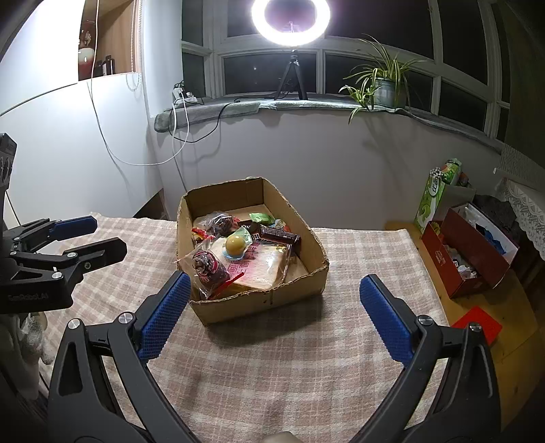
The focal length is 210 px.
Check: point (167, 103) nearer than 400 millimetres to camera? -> No.
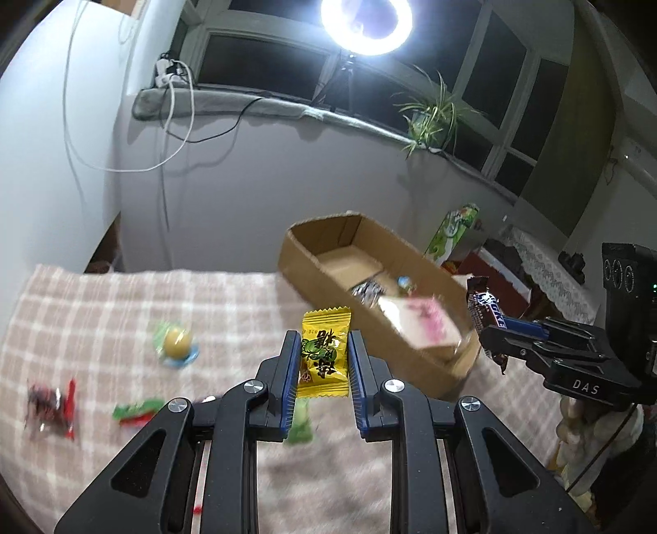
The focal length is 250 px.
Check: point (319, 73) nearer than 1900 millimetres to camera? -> Yes.
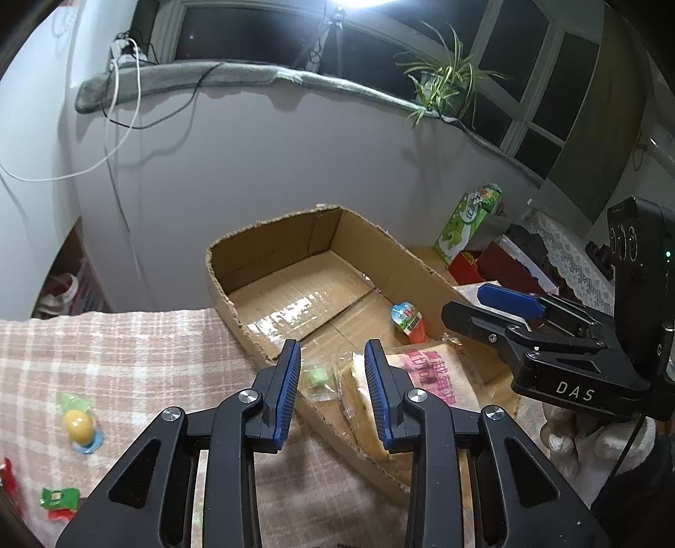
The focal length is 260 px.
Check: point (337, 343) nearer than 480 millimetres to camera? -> Yes.
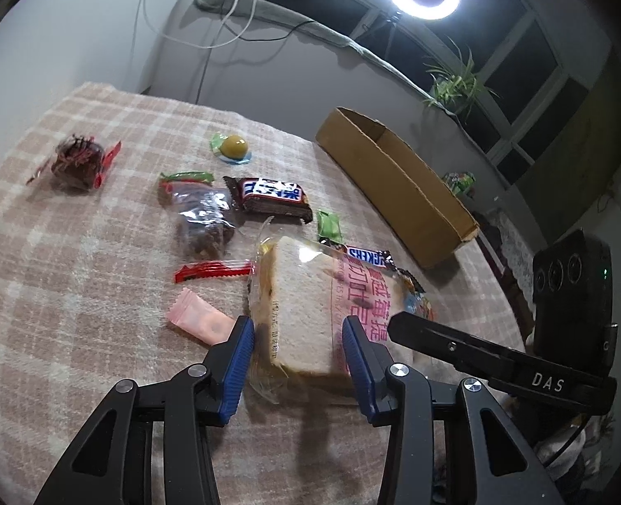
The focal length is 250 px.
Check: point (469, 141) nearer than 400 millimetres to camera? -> No.
